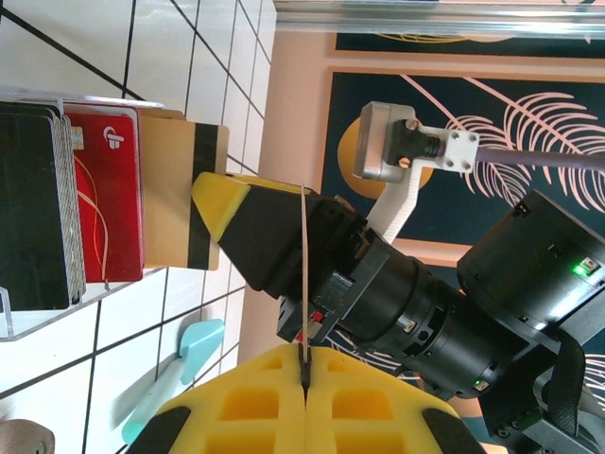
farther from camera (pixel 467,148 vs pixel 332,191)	Pixel 332,191.
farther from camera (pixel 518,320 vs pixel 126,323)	Pixel 126,323.
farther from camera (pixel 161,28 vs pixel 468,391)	Pixel 161,28.
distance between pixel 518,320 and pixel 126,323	28.9cm.
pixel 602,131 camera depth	65.1cm.
